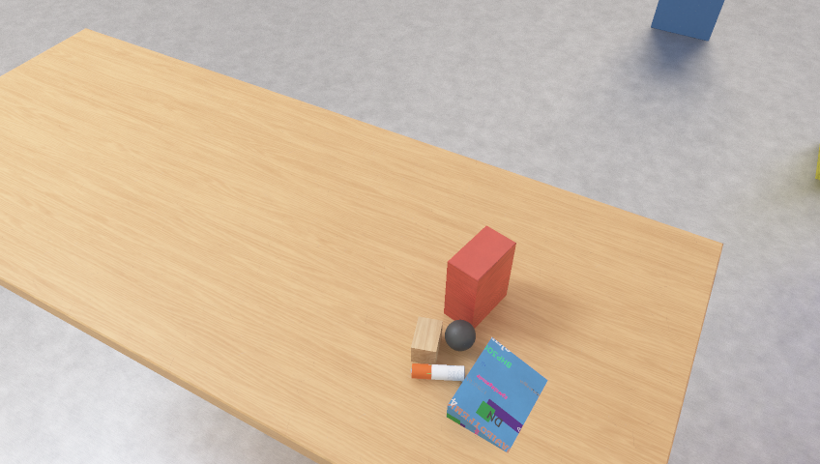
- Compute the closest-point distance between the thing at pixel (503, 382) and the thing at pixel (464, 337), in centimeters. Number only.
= 1.8
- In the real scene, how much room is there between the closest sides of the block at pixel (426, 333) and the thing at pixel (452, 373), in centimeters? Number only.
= 0.5
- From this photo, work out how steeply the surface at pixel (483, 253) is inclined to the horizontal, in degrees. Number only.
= 0
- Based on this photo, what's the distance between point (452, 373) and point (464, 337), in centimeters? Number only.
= 4.7
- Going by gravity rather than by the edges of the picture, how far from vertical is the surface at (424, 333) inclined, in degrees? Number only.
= 90
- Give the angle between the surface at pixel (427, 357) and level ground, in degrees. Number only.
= 90
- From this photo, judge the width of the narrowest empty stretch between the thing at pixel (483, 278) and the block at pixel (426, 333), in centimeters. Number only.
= 2.8
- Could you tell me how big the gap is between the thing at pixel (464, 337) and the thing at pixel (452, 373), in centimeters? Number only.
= 2.1
